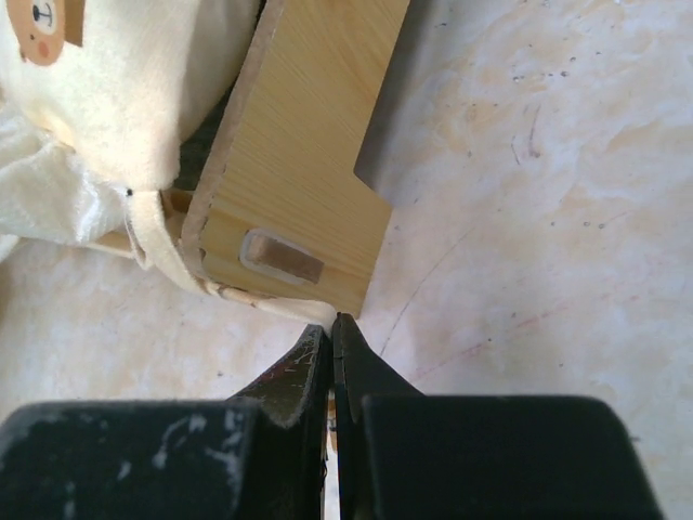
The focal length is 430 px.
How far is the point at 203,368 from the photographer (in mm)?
265

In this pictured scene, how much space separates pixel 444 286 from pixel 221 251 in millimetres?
108

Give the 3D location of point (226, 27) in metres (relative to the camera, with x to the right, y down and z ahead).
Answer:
(-0.036, -0.071, 0.126)

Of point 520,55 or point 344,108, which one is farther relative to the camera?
point 520,55

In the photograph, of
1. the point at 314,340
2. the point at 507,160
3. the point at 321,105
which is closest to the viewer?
the point at 314,340

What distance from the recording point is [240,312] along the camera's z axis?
10.23 inches

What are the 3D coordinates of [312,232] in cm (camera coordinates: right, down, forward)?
(-1.3, -1.2, 16.7)

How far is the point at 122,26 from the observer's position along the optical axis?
113 mm

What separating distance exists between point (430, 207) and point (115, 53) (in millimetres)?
146

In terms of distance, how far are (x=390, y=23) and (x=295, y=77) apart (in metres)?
0.067

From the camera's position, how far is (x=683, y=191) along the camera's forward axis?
160 mm

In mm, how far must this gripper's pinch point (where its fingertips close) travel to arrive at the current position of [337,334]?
29

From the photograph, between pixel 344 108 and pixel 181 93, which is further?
pixel 344 108

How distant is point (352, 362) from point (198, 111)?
87 millimetres

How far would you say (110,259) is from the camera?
1.137 ft

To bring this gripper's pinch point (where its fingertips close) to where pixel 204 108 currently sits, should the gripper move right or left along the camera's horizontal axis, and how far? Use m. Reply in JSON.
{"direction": "left", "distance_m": 0.039}

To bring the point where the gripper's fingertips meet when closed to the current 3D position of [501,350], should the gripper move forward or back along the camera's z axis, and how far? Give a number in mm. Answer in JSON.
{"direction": "forward", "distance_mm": 31}

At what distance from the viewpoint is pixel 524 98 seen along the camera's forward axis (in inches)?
7.91

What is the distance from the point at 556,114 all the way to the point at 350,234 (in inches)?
4.28

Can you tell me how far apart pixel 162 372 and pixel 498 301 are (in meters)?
0.220

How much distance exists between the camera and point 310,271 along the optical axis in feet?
0.524

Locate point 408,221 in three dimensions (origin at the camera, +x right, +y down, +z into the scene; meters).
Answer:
(0.032, -0.021, 0.216)

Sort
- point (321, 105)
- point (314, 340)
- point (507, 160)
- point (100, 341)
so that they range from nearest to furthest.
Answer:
1. point (314, 340)
2. point (321, 105)
3. point (507, 160)
4. point (100, 341)

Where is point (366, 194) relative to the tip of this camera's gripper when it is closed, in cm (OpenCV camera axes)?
(1.3, -5.2, 4.8)

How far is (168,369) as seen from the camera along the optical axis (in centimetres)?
28.1

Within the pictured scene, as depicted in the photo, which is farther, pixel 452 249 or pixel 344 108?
pixel 452 249

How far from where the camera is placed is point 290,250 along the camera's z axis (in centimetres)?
14.7
